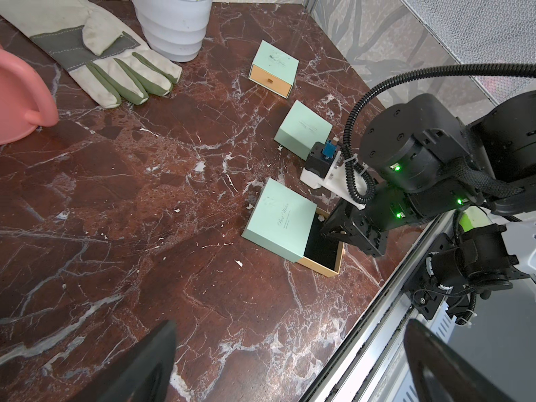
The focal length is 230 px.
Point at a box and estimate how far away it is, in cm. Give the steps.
Pixel: (274, 67)
Opposite edges: (254, 58), (294, 79)
Apparent size = √((294 - 254)² + (79 - 58)²) = 45 px
True size ≈ 9.3 cm
Depth = focal length · true size / apparent size = 230 · 9.3 / 45 = 47.5 cm
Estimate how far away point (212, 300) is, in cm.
30.0
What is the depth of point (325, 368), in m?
0.327
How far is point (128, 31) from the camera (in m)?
0.408
